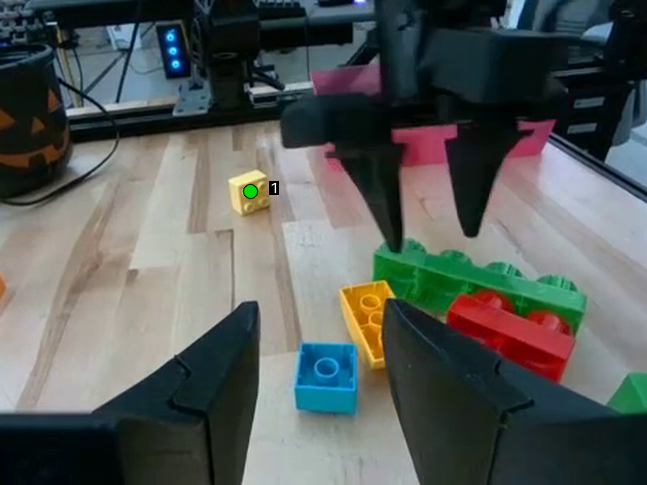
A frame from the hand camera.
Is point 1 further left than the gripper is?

Yep.

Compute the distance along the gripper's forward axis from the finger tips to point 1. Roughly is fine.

31 cm.

